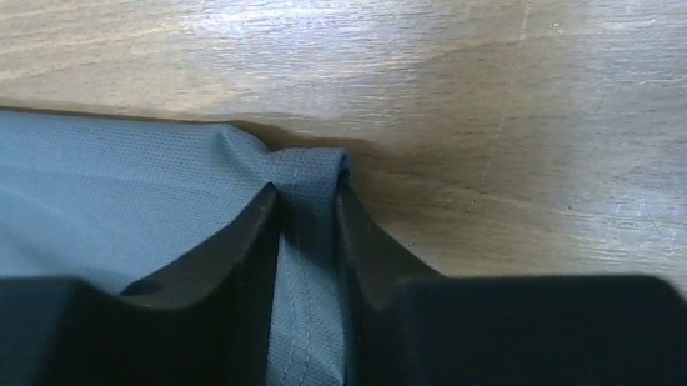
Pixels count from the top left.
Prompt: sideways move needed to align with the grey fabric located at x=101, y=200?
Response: 0.079 m to the left

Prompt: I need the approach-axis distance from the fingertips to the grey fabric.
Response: 0.019 m

